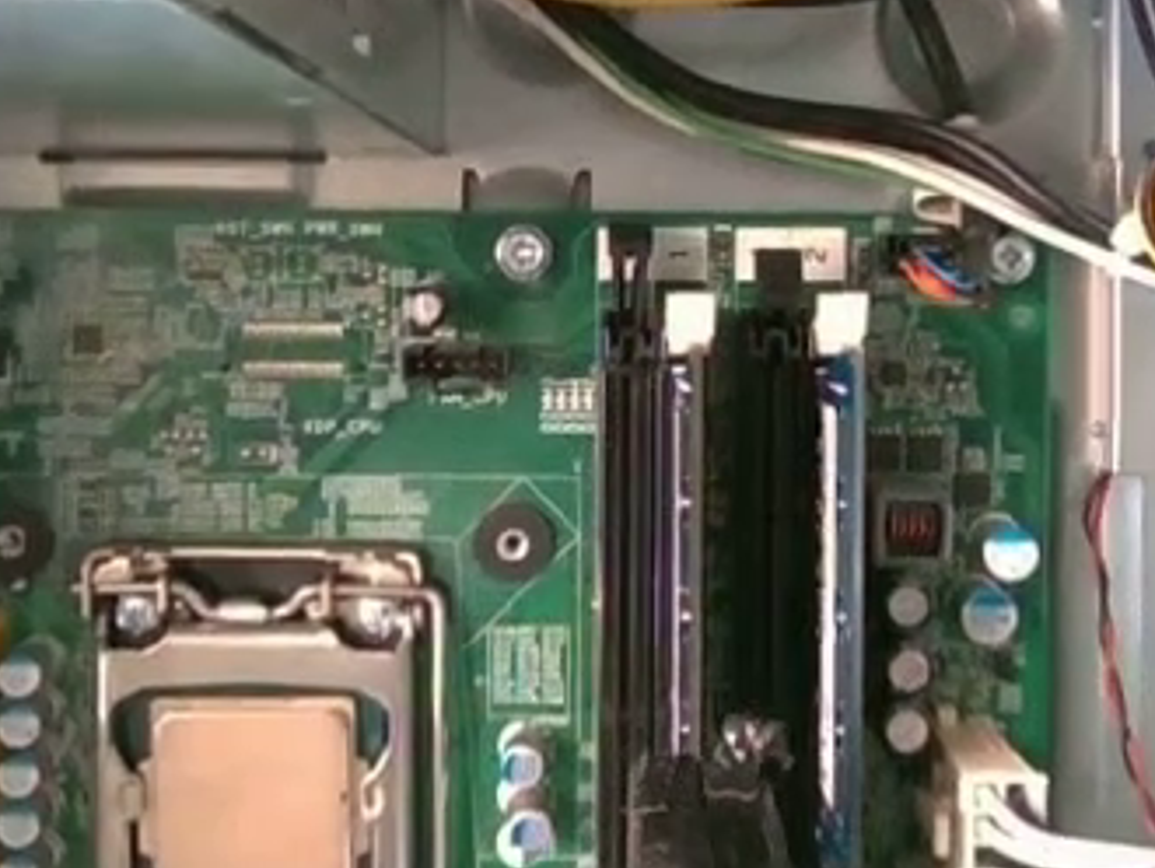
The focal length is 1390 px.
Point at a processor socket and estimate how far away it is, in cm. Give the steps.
Position in the image: (257, 799)
Opposite edges: (146, 803), (359, 811)
Apparent size = sqrt((359 - 146)^2 + (811 - 803)^2) = 213 px
Physical size: about 3.1 cm
Distance from the camera = focal length * physical size / apparent size = 1390 * 3.1 / 213 = 20.2 cm
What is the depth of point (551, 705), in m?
0.205
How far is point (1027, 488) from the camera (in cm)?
20.7
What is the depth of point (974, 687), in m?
0.199
